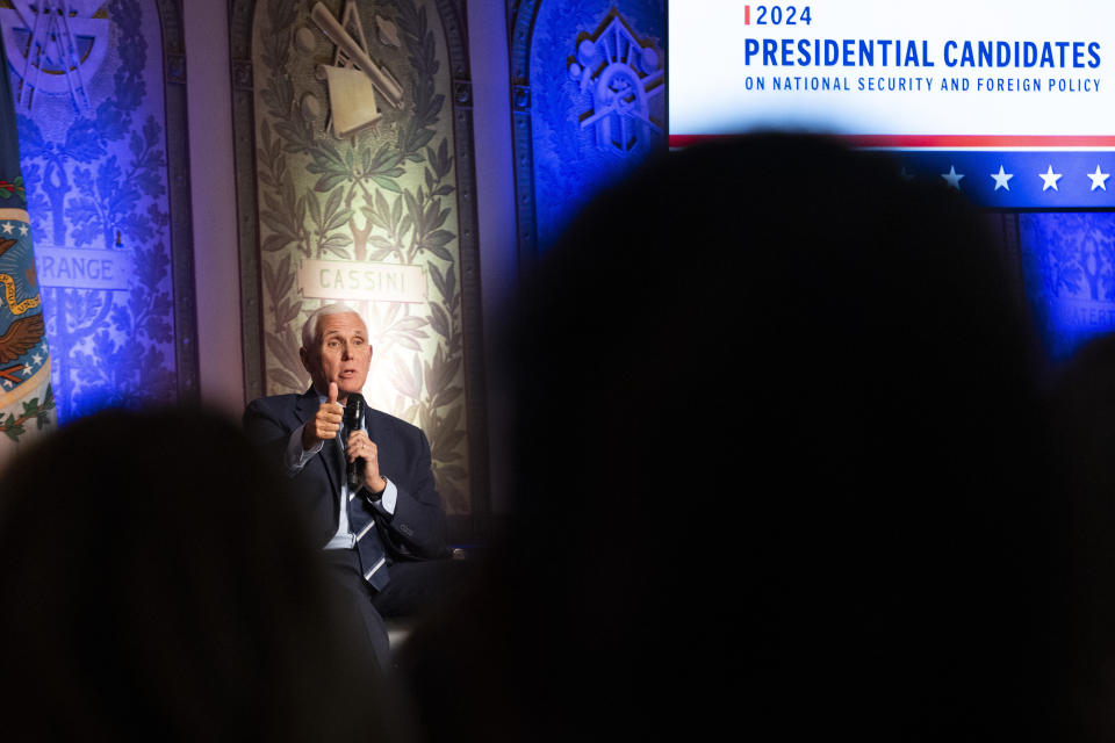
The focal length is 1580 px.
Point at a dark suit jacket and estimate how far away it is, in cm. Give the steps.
Position in the image: (330, 474)
Opposite edges: (249, 404), (444, 529)
Apparent size = √((444 - 249)² + (529 - 404)²) = 232 px
Actual size ≈ 60.4 cm
Depth = focal length × actual size / apparent size = 1580 × 60.4 / 232 = 411.3 cm
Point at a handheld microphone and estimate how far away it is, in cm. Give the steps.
Position in the image: (350, 427)
Opposite edges: (353, 392), (354, 491)
Apparent size = √((354 - 353)² + (491 - 392)²) = 99 px
Actual size ≈ 24.7 cm
Depth = focal length × actual size / apparent size = 1580 × 24.7 / 99 = 394.2 cm
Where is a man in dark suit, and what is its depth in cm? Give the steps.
Position in the image: (324, 457)
Opposite edges: (307, 322), (387, 659)
Apparent size = √((387 - 307)² + (659 - 322)²) = 346 px
Actual size ≈ 89.4 cm
Depth = focal length × actual size / apparent size = 1580 × 89.4 / 346 = 408.2 cm
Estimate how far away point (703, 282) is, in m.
1.77
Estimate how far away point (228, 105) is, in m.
4.54
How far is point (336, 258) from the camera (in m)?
4.63
